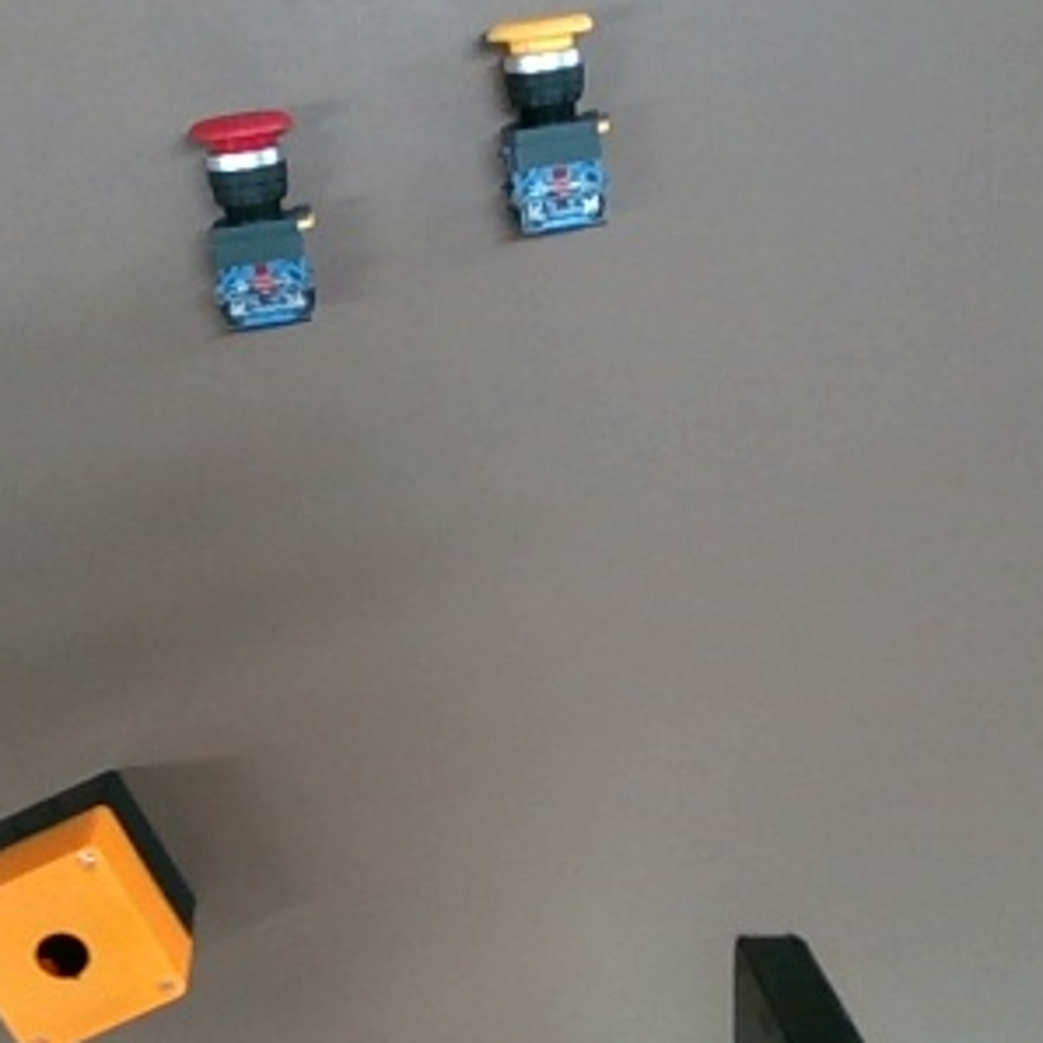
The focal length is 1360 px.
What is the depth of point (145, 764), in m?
0.585
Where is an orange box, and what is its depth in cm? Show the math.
Position in the image: (71, 904)
Edge pixels: (18, 816), (121, 1023)
Apparent size = sqrt((121 - 18)**2 + (1023 - 816)**2) = 231 px
Physical size ~ 9.5 cm
Depth = focal length * physical size / apparent size = 1360 * 9.5 / 231 = 55.9 cm
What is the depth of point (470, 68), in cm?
51.5
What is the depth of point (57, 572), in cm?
55.8
